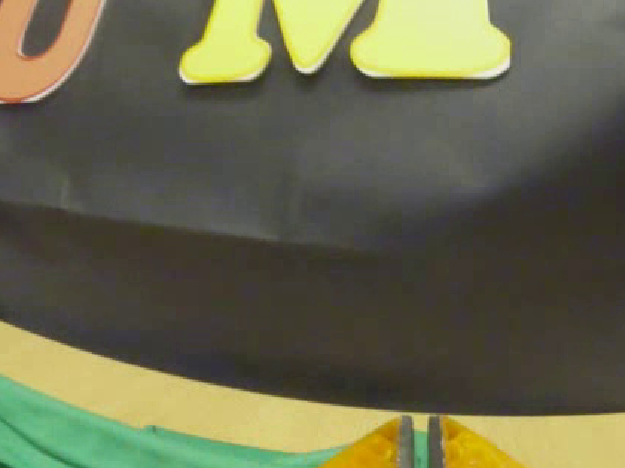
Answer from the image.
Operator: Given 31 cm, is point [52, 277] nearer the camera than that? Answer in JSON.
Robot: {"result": false}
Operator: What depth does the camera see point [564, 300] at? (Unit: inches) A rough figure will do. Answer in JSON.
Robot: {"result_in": 14}
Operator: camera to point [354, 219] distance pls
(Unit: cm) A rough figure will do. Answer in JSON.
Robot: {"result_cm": 41}
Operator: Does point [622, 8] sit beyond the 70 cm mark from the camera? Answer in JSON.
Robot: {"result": false}
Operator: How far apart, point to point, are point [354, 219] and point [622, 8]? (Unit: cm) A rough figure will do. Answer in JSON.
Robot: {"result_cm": 33}
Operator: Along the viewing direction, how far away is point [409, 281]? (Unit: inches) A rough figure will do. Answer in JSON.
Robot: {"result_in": 16}
